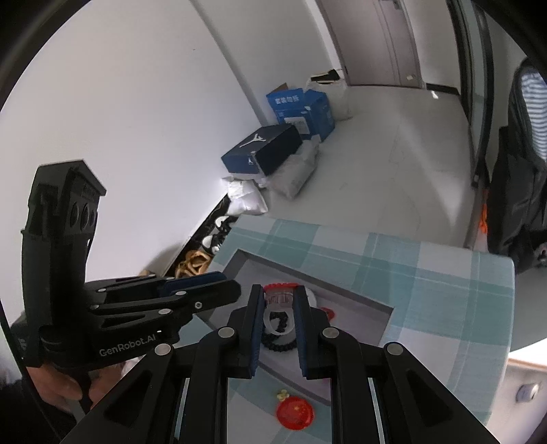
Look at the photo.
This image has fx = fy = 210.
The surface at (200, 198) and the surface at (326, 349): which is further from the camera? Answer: the surface at (200, 198)
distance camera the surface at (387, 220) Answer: 73.5 cm
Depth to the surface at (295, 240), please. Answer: 29.4 cm
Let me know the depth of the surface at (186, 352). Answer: 6.5 cm
